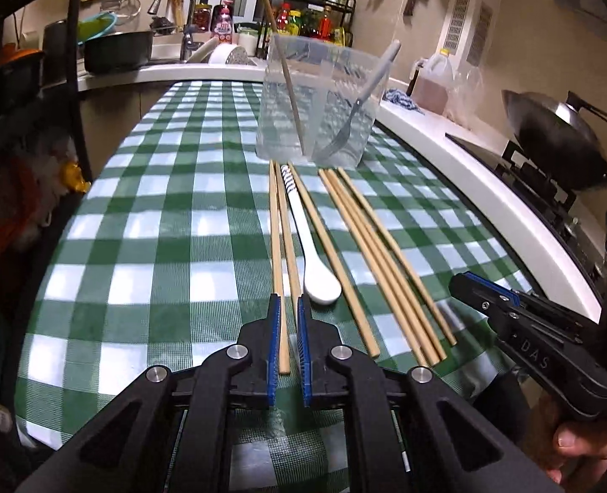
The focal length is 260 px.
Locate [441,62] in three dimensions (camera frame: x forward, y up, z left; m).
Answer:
(0.630, 0.618, -0.486)

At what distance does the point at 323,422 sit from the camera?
0.113m

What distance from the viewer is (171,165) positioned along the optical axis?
251 mm

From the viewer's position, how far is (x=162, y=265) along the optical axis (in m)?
0.162

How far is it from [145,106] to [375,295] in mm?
776

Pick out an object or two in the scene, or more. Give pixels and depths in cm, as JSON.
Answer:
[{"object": "tub", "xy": [319, 101], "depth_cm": 26.3}, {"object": "checked tablecloth", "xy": [155, 232], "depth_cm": 18.0}]

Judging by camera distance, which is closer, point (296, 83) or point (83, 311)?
point (83, 311)

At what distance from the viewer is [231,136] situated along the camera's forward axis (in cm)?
33.0

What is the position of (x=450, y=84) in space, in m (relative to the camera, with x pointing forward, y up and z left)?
(0.669, 0.553, -0.523)

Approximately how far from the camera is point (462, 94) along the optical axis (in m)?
0.660

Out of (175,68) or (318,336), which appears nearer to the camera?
(318,336)

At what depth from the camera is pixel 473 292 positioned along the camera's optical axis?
5.71 inches

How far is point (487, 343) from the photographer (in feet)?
0.549

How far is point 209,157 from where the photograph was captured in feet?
0.905

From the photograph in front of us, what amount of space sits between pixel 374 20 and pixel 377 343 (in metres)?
1.164

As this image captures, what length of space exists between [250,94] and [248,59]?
1.129 feet

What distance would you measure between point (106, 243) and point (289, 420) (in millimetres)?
178
